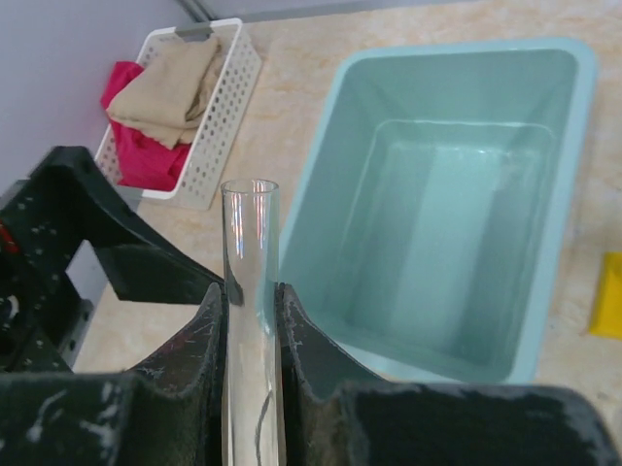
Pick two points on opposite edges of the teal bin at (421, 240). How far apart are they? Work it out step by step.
True size ≈ 21.2 cm
Edges: (303, 171), (565, 225)
Size in pixels = √((565 − 303)² + (225 − 171)²) = 268 px
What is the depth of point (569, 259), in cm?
40.0
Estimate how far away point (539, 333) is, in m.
0.272
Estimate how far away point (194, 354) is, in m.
0.085
